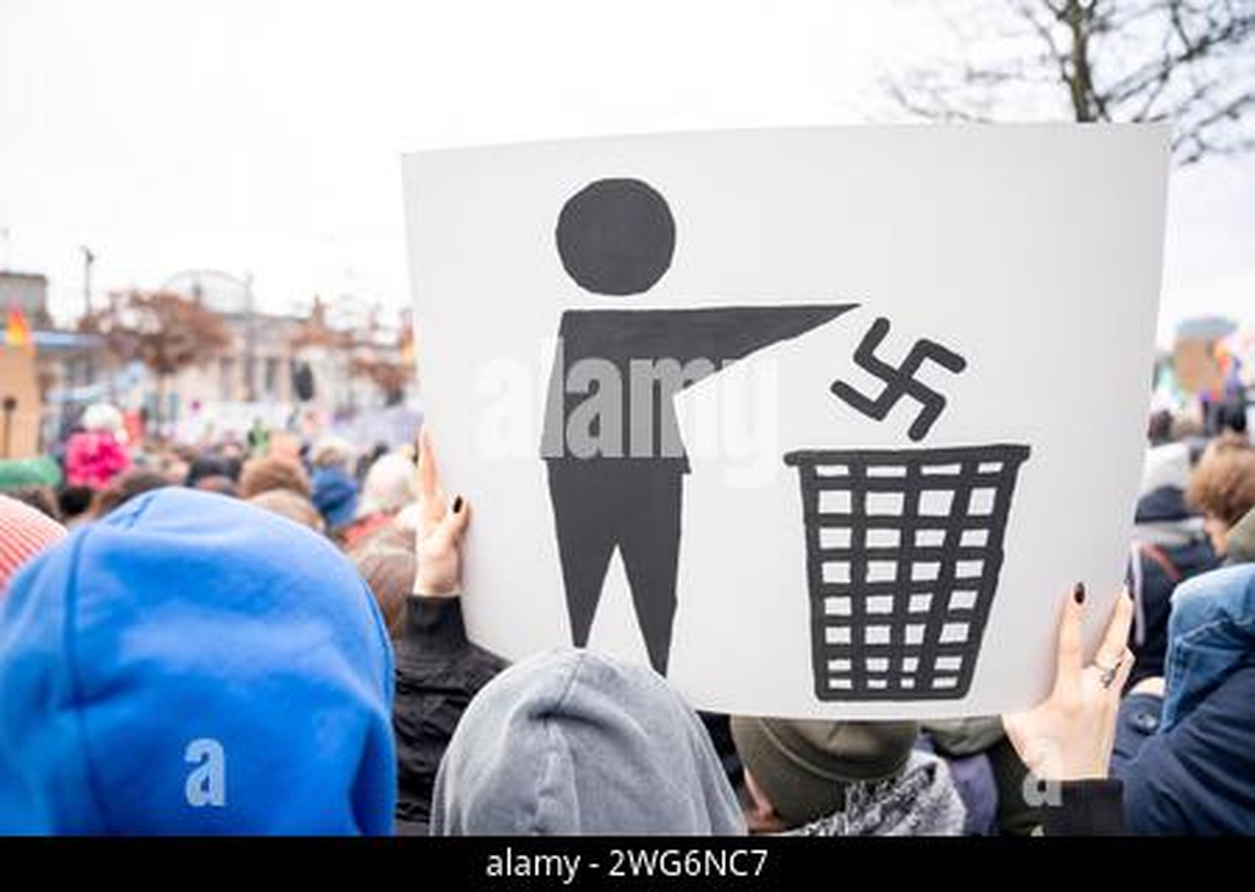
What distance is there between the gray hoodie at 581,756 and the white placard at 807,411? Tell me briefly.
Roughly 46 centimeters.
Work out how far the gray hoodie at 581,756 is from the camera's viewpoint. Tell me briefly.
The gray hoodie at 581,756 sits about 145 centimeters away.
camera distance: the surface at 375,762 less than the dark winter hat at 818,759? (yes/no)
Yes
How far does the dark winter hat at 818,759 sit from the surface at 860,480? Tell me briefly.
Somewhere around 38 centimeters.
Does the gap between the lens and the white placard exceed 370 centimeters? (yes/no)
No
